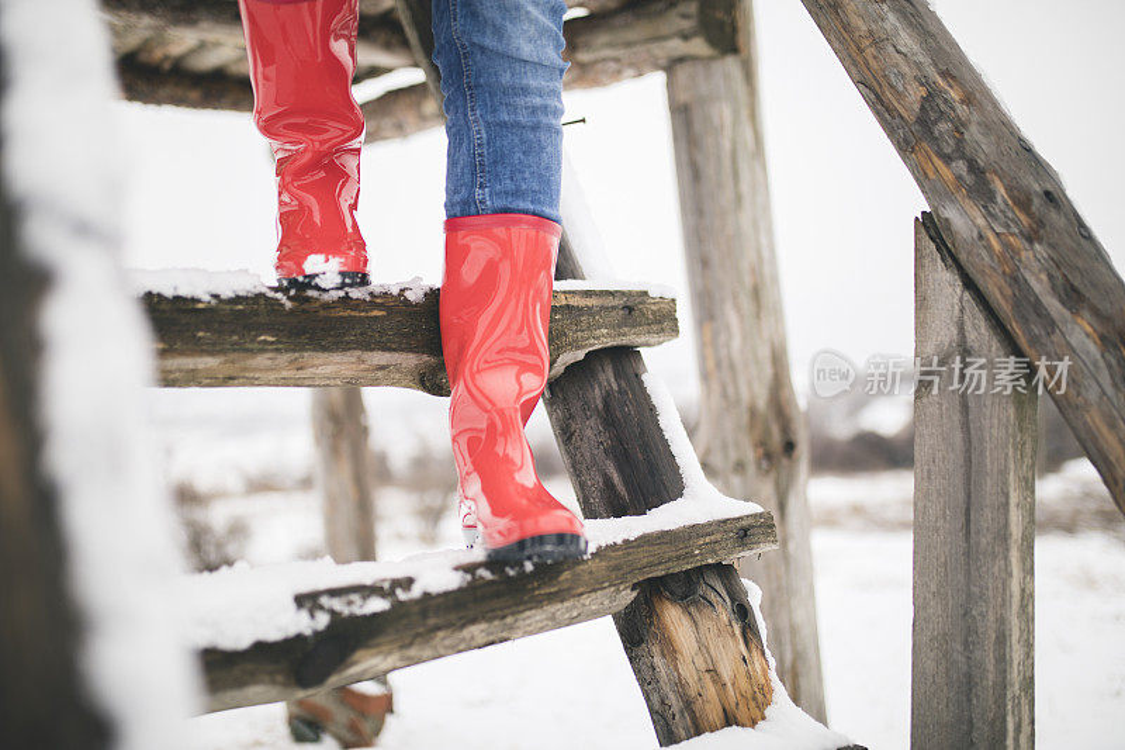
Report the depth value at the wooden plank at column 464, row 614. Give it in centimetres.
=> Around 78.4 cm.
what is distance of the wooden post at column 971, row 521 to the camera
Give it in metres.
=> That's 1.037 m.
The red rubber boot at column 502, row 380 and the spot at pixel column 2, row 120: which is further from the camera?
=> The red rubber boot at column 502, row 380 is deeper.
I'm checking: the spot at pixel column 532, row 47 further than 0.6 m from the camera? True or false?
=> true
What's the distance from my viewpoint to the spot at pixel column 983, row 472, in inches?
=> The camera is 40.4 in from the spot at pixel column 983, row 472.
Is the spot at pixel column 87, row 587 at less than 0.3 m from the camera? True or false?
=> false
